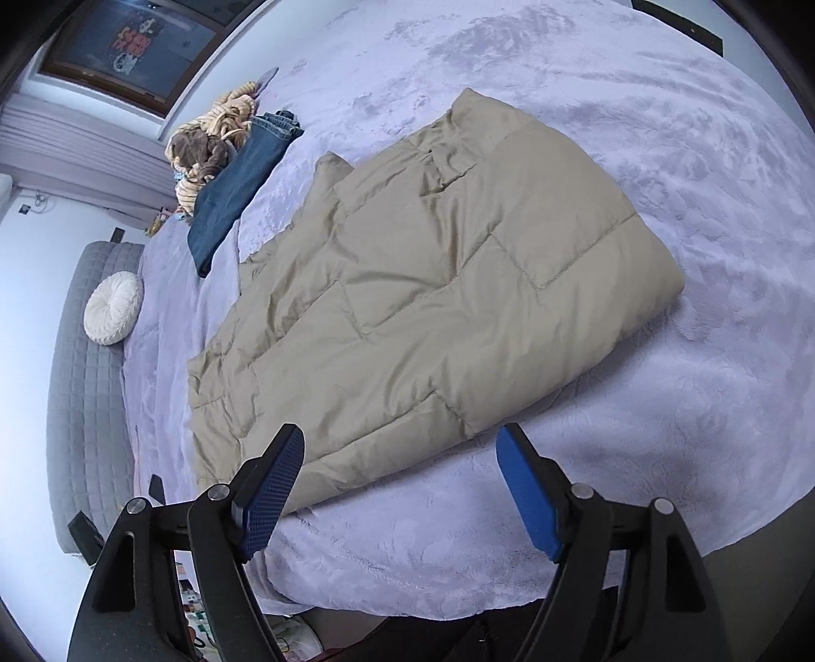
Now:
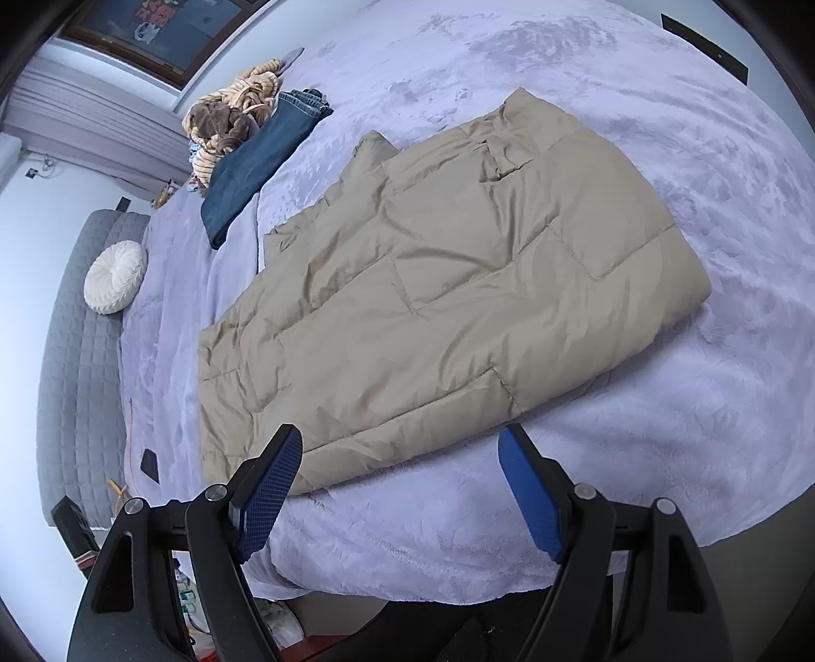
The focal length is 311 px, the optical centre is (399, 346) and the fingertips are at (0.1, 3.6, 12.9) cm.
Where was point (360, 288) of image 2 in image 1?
[316, 315]
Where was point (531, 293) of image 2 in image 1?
[474, 309]
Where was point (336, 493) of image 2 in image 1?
[319, 512]
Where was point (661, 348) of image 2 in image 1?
[634, 351]
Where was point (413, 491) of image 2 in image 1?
[386, 510]
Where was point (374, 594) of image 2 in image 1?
[359, 609]
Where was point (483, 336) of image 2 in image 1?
[426, 359]
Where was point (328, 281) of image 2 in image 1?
[288, 310]
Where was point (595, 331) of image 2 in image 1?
[540, 346]
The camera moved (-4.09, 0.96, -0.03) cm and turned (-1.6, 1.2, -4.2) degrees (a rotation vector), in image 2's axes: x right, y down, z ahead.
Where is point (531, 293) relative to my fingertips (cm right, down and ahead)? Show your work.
In image 1: (474, 309)
Lens distortion: too large to triangulate
Depth: about 18.2 cm
Right of the camera: about 8.3 cm
Down from the camera: about -3.4 cm
Offset = (right, down, depth) - fingertips = (8.3, -3.4, 18.2) - (0.1, 3.6, 12.9) = (8.2, -7.0, 5.3) cm
Would the fingertips close on that exact spot? no
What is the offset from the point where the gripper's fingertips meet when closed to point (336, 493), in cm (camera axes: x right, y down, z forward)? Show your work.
In image 1: (319, 512)
Lens distortion: too large to triangulate
Depth: about 30.7 cm
Right of the camera: about -6.8 cm
Down from the camera: about 16.0 cm
Offset = (right, down, depth) - fingertips = (-6.8, 16.0, 30.7) - (0.1, 3.6, 12.9) = (-6.9, 12.4, 17.8) cm
Would the fingertips close on that exact spot? no
